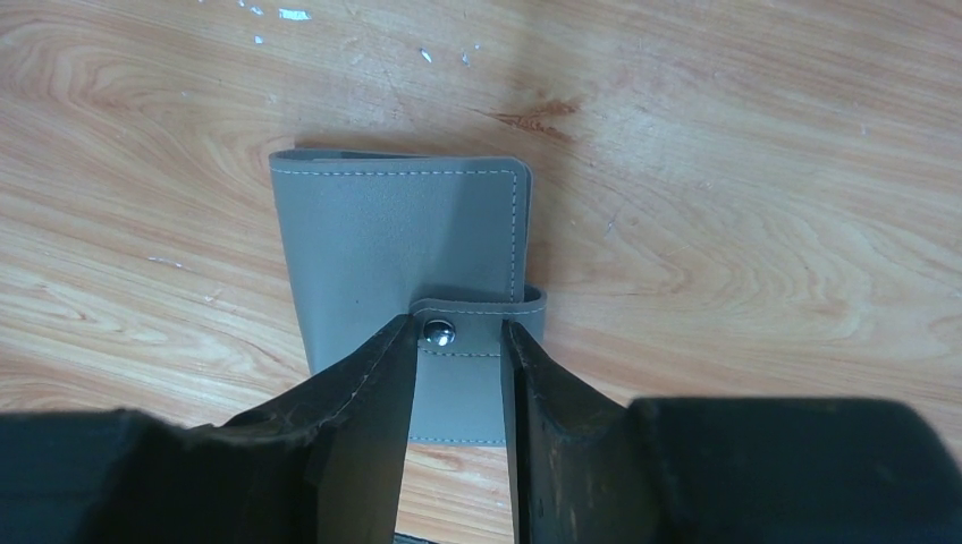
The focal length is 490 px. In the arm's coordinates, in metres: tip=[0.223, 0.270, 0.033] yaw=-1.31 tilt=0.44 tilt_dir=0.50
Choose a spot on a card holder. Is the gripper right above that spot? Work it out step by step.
Card holder: pixel (405, 223)
Spot straight below the gripper: (456, 328)
Offset right in the image ≈ -0.014 m
Offset up in the image ≈ 0.032 m
Image right, in the arm's axes = (cos(yaw), sin(yaw)) = (cos(-1.31), sin(-1.31)) = (0.258, -0.966)
Image up, in the arm's axes = (-sin(yaw), cos(yaw)) = (0.966, 0.258)
Move = offset right × image right + offset up × image up = -0.014 × (0.258, -0.966) + 0.032 × (0.966, 0.258) = (0.027, 0.022) m
New position = tip + move = (0.223, 0.270) + (0.027, 0.022) = (0.250, 0.292) m
Distance to move = √(0.027² + 0.022²) = 0.035 m
Lined up (within 0.02 m)? 0.035 ≥ 0.02, so no
